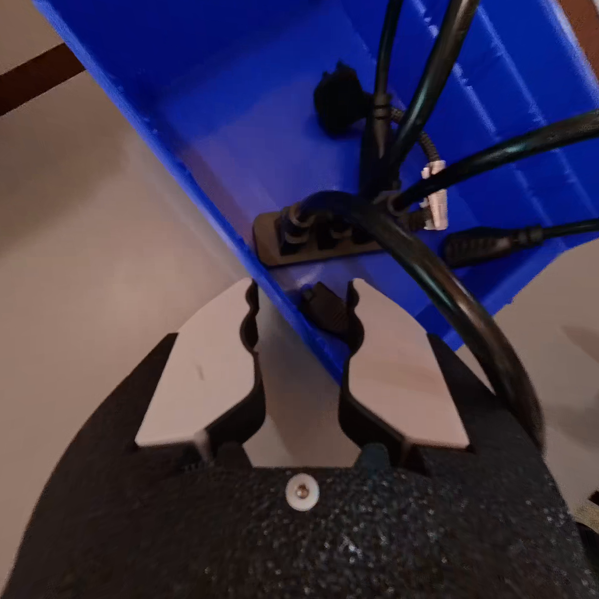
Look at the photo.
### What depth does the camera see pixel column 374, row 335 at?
3.5 in

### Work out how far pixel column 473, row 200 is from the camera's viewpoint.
9.5 in

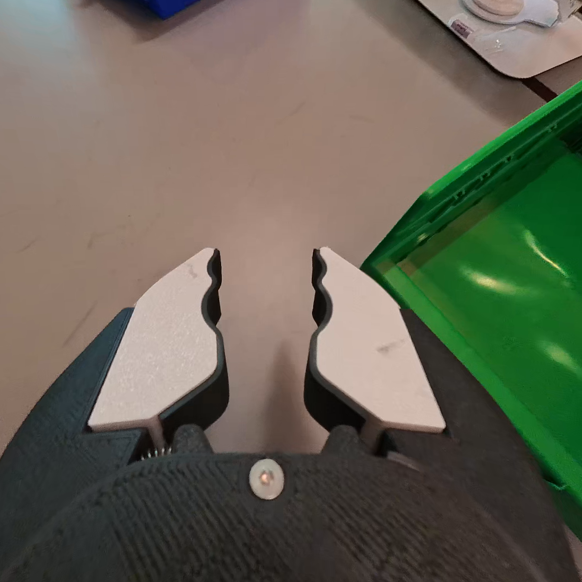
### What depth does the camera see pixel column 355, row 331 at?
3.4 in

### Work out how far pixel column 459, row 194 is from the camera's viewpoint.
7.0 in

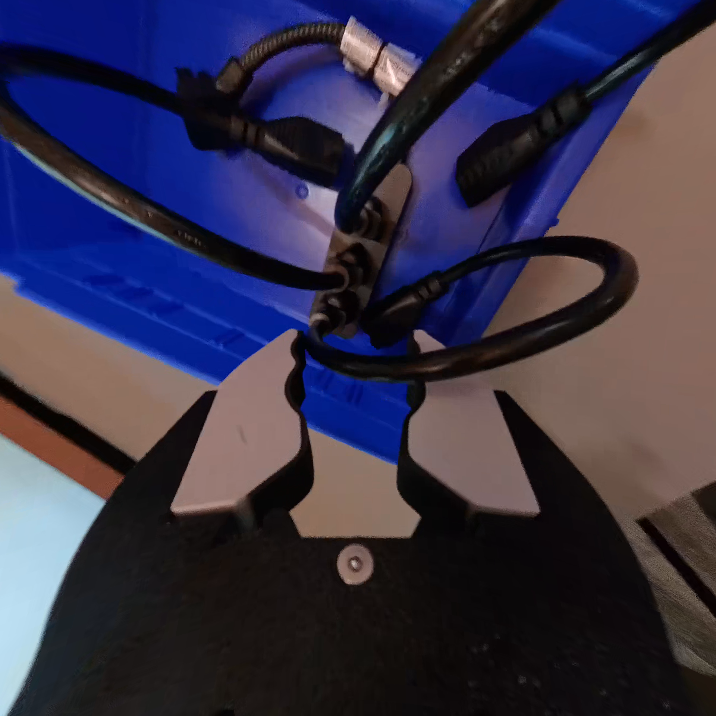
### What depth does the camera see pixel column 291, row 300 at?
9.8 in

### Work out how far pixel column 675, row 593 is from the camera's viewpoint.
46.9 in

